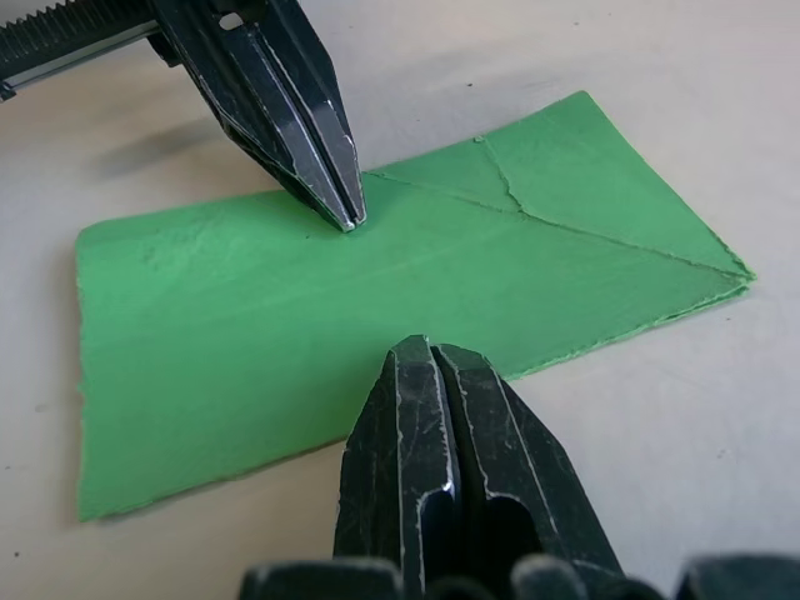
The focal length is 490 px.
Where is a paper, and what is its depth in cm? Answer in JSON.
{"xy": [529, 244], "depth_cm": 12.1}
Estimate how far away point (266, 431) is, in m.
0.098
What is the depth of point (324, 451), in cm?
9.6
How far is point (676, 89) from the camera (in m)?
0.154
